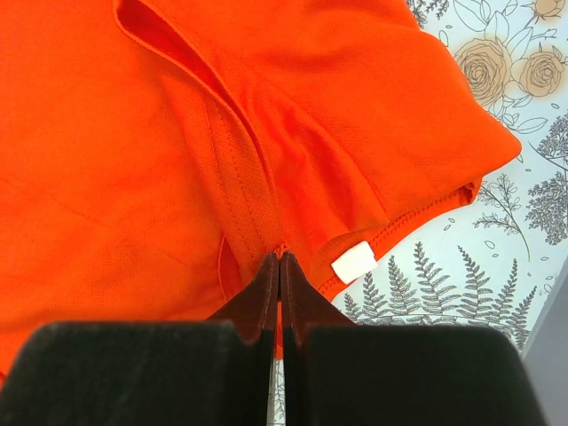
Question: Report the depth value at the spot at pixel (x=444, y=267). In cm, please. Answer in a sentence.
Answer: The spot at pixel (x=444, y=267) has a depth from the camera of 23 centimetres.

Question: Depth reading at the spot at pixel (x=517, y=128) in cm? Answer in a sentence.
Answer: The z-distance from the camera to the spot at pixel (x=517, y=128) is 22 centimetres.

Question: Could you check which is nearer to the camera, the spot at pixel (x=495, y=37) or the spot at pixel (x=252, y=29)? Answer in a sentence.
Answer: In this photo, of the spot at pixel (x=495, y=37) and the spot at pixel (x=252, y=29), the one closer to the camera is the spot at pixel (x=252, y=29).

Question: Would the spot at pixel (x=446, y=103) be more than 8.9 centimetres from the camera in this shot? True or false?
Answer: True

Question: Using depth, how far is the spot at pixel (x=495, y=37) from the spot at pixel (x=517, y=128) in cm? Answer in a sentence.
Answer: The spot at pixel (x=495, y=37) and the spot at pixel (x=517, y=128) sit about 6 centimetres from each other.

